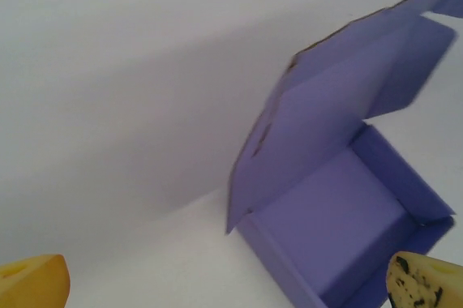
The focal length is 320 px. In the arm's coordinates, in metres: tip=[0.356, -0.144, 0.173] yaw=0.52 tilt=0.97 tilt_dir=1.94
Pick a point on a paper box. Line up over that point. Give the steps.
Paper box: at (327, 200)
Spot straight below the gripper: (184, 301)
Gap right in the image ≈ 0.125 m
Gap up in the image ≈ 0.085 m
Image right, in the arm's axes = (cos(yaw), sin(yaw)) = (cos(0.52), sin(0.52)) = (0.868, 0.497)
Image up, in the arm's axes = (-sin(yaw), cos(yaw)) = (-0.497, 0.868)
Move = gap right × image right + gap up × image up = 0.125 × (0.868, 0.497) + 0.085 × (-0.497, 0.868) = (0.066, 0.136) m
Goal = tip + move = (0.356, -0.144) + (0.066, 0.136) = (0.422, -0.008) m
Distance to move = √(0.066² + 0.136²) = 0.151 m
Lined up already (within 0.02 m)? 0.151 ≥ 0.02, so no
